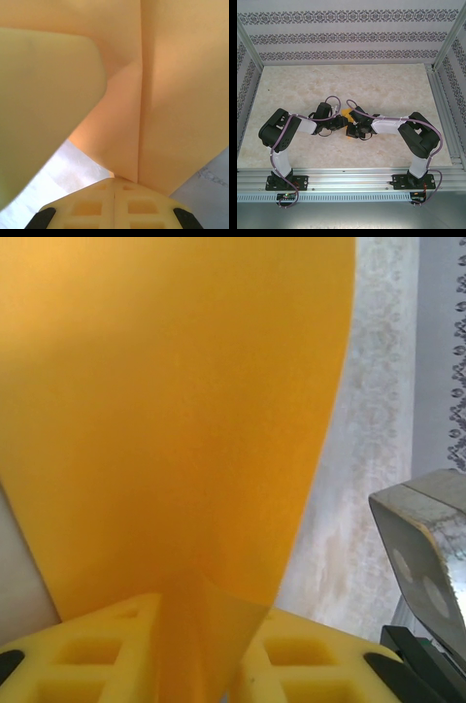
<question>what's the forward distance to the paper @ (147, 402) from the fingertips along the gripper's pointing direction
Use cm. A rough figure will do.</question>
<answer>3</answer>
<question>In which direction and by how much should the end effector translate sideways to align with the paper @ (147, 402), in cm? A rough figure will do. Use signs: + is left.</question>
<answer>1</answer>
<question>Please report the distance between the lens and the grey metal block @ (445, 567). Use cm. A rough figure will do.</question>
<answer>8</answer>
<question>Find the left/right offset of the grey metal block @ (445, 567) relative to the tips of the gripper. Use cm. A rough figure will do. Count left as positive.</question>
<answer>-5</answer>
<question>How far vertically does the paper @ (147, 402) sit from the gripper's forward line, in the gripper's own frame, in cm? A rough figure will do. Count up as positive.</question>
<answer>5</answer>
